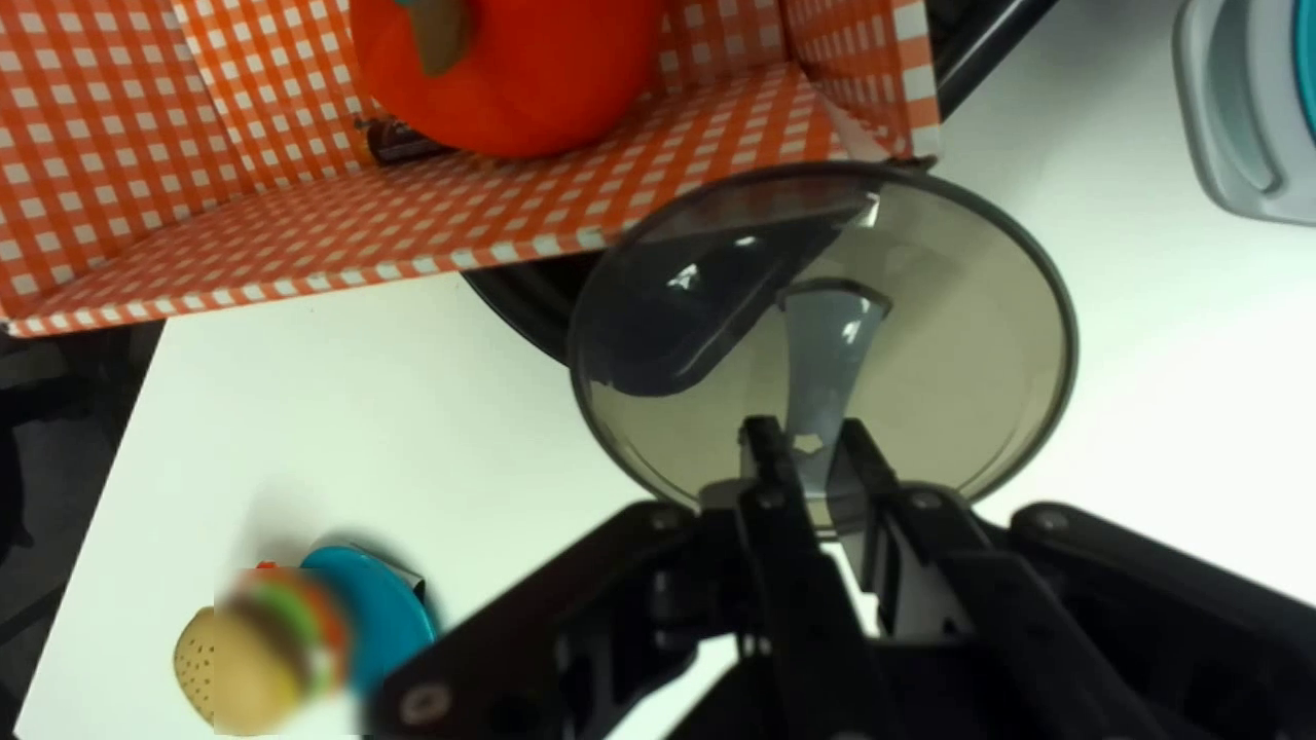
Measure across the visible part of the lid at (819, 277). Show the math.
Physical size ≈ 6.9 cm
Edge pixels: (817, 163), (824, 487)
Apparent size = sqrt((824 - 817)^2 + (487 - 163)^2) = 324 px
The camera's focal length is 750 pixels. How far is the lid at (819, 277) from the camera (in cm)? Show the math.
Depth = focal length * physical size / apparent size = 750 * 6.9 / 324 = 16.0 cm
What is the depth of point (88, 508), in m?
1.769
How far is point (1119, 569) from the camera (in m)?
0.107
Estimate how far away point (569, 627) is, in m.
0.096
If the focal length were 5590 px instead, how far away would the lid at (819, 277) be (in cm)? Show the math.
Depth = focal length * physical size / apparent size = 5590 * 6.9 / 324 = 119.0 cm
